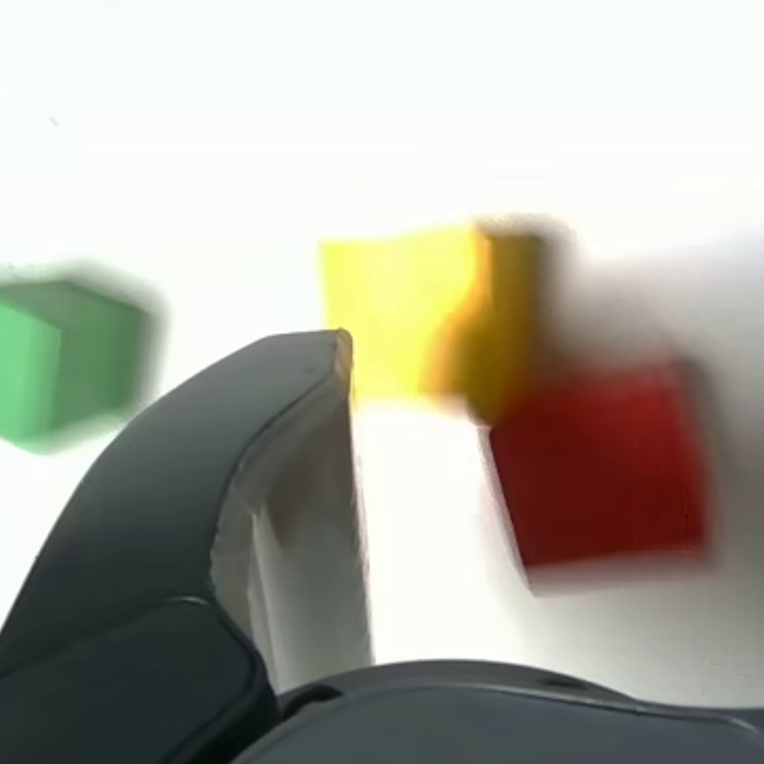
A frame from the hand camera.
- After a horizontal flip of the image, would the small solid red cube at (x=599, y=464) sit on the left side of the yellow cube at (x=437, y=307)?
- yes
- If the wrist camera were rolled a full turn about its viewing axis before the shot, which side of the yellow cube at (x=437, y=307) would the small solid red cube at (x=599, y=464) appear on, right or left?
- right
